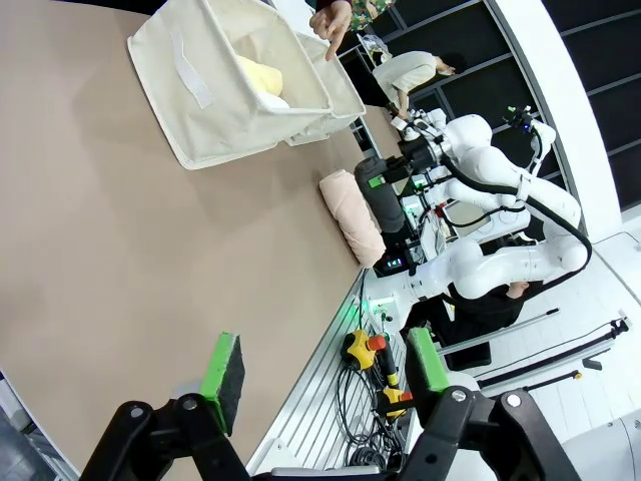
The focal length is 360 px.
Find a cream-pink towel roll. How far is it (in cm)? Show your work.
Position in the image: (339, 187)
Edges: (332, 174), (375, 260)
Span in pixels = sqrt((375 - 332)**2 + (260 - 174)**2) = 96 px
Physical span ~ 20.6 cm
Distance = focal length * physical span / span in pixels = 360 * 20.6 / 96 = 77.3 cm
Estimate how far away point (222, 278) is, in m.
0.421
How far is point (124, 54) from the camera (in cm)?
38.2
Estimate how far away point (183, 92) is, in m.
0.387
